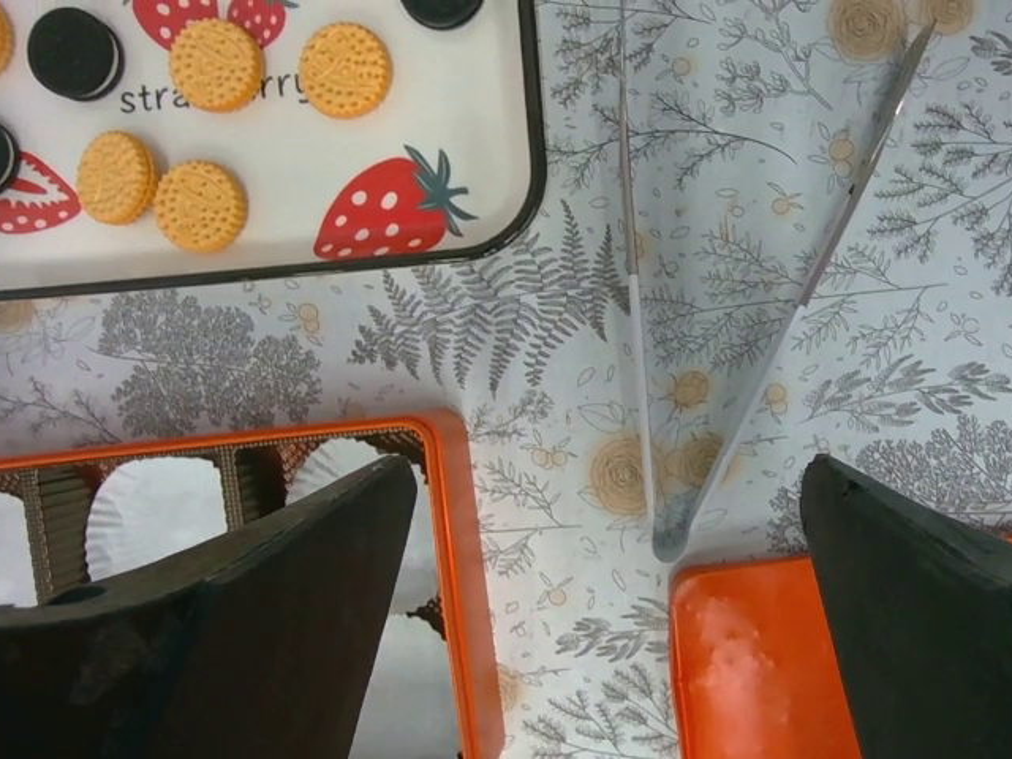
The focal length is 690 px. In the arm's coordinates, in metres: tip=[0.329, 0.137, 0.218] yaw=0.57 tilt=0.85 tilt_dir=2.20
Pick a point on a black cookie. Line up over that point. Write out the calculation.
Black cookie: pixel (76, 59)
Spot straight below the gripper: (633, 412)
Error right in the image ~ -0.296 m
Error up in the image ~ 0.189 m
Image right, in the arm's axes = (cos(yaw), sin(yaw)) = (cos(0.57), sin(0.57)) = (0.842, 0.540)
Image up, in the arm's axes = (-sin(yaw), cos(yaw)) = (-0.540, 0.842)
Move = error right * image right + error up * image up = -0.296 * (0.842, 0.540) + 0.189 * (-0.540, 0.842) = (-0.351, -0.001) m
Target = tip + move = (0.329, 0.137) + (-0.351, -0.001) = (-0.022, 0.136) m
Length of the move = sqrt((-0.351)**2 + (-0.001)**2) = 0.351 m
Lined up before moving (within 0.02 m)? 0.351 >= 0.02, so no
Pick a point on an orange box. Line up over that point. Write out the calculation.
Orange box: pixel (440, 427)
Spot straight below the gripper: (633, 412)
Error right in the image ~ -0.092 m
Error up in the image ~ -0.005 m
Image right, in the arm's axes = (cos(yaw), sin(yaw)) = (cos(0.57), sin(0.57)) = (0.842, 0.540)
Image up, in the arm's axes = (-sin(yaw), cos(yaw)) = (-0.540, 0.842)
Move = error right * image right + error up * image up = -0.092 * (0.842, 0.540) + (-0.005) * (-0.540, 0.842) = (-0.075, -0.054) m
Target = tip + move = (0.329, 0.137) + (-0.075, -0.054) = (0.254, 0.083) m
Length of the move = sqrt((-0.075)**2 + (-0.054)**2) = 0.092 m
Lined up before moving (within 0.02 m)? 0.092 >= 0.02, so no
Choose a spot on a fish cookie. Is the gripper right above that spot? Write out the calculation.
Fish cookie: pixel (347, 59)
Spot straight below the gripper: (633, 412)
Error right in the image ~ -0.148 m
Error up in the image ~ 0.185 m
Image right, in the arm's axes = (cos(yaw), sin(yaw)) = (cos(0.57), sin(0.57)) = (0.842, 0.540)
Image up, in the arm's axes = (-sin(yaw), cos(yaw)) = (-0.540, 0.842)
Move = error right * image right + error up * image up = -0.148 * (0.842, 0.540) + 0.185 * (-0.540, 0.842) = (-0.225, 0.076) m
Target = tip + move = (0.329, 0.137) + (-0.225, 0.076) = (0.104, 0.213) m
Length of the move = sqrt((-0.225)**2 + 0.076**2) = 0.237 m
Lined up (within 0.02 m)? 0.237 >= 0.02, so no
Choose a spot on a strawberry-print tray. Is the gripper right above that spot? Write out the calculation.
Strawberry-print tray: pixel (445, 151)
Spot straight below the gripper: (633, 412)
Error right in the image ~ -0.098 m
Error up in the image ~ 0.139 m
Image right, in the arm's axes = (cos(yaw), sin(yaw)) = (cos(0.57), sin(0.57)) = (0.842, 0.540)
Image up, in the arm's axes = (-sin(yaw), cos(yaw)) = (-0.540, 0.842)
Move = error right * image right + error up * image up = -0.098 * (0.842, 0.540) + 0.139 * (-0.540, 0.842) = (-0.158, 0.064) m
Target = tip + move = (0.329, 0.137) + (-0.158, 0.064) = (0.171, 0.201) m
Length of the move = sqrt((-0.158)**2 + 0.064**2) = 0.170 m
Lined up (within 0.02 m)? 0.170 >= 0.02, so no
